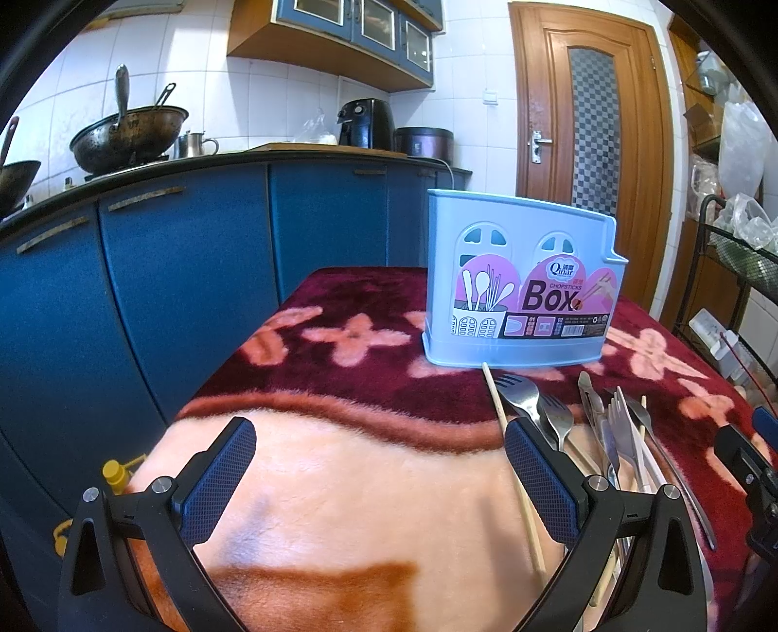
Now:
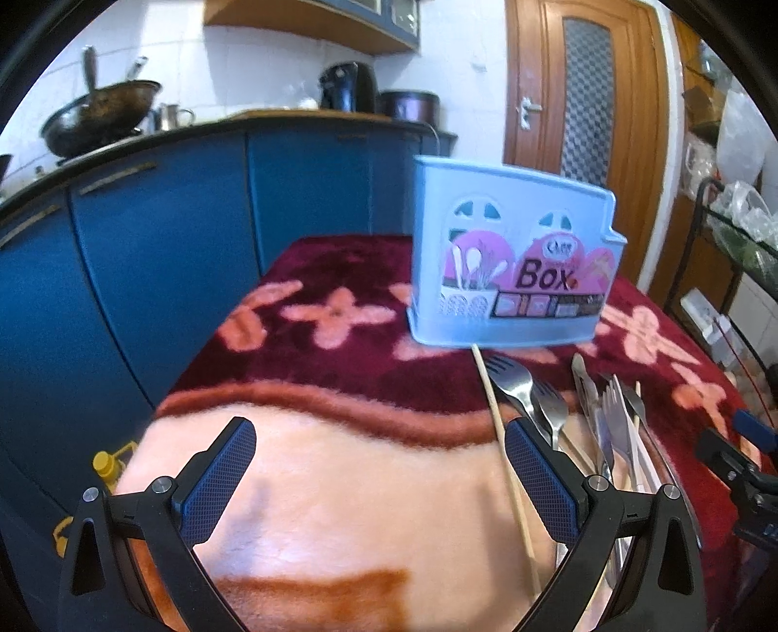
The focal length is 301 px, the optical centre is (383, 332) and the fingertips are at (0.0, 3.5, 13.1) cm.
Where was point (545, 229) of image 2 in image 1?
[548, 253]
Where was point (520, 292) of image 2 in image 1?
[527, 313]
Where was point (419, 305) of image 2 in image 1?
[433, 327]
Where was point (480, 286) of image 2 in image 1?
[489, 308]
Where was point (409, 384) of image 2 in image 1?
[422, 397]
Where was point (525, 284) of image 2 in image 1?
[532, 305]
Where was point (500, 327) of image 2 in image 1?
[509, 347]
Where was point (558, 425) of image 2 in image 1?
[564, 433]
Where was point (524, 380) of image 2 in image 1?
[532, 393]
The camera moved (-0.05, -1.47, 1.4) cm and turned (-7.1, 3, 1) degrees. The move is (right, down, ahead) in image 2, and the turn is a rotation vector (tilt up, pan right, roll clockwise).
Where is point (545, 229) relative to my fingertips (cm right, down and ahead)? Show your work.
In image 1: (548, 253)
Lens distortion: too large to triangulate
Depth ≈ 18.1 cm
Right of the camera ≈ 11.5 cm
Down from the camera ≈ -7.3 cm
From the fingertips = (right, down, depth) - fingertips = (11.5, -7.3, 18.1) - (0.0, 3.5, 13.1) = (11.5, -10.8, 5.0) cm
Between the fingers? no
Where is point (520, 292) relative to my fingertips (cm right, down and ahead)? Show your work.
In image 1: (527, 313)
Lens distortion: small
Corrected for the turn = (527, 313) rotated by (7.1, -3, -1) degrees = (510, 274)
Shift in y = 274 - 292 = -18 px
Pixels from centre = 274 - 332 = -58 px
Depth = (focal length * move down - pixels from centre * move ahead) / shift = (301 * (-1.47) - (-58) * 1.4) / (-18) = (-442.47 - (-81.2)) / (-18) = -361.27 / (-18) = 20.1 cm
Right of the camera ≈ 10.0 cm
Down from the camera ≈ -2.9 cm
From the fingertips = (right, down, depth) - fingertips = (10.0, -2.9, 20.1) - (0.0, 3.5, 13.1) = (10.0, -6.4, 7.0) cm
Between the fingers? no
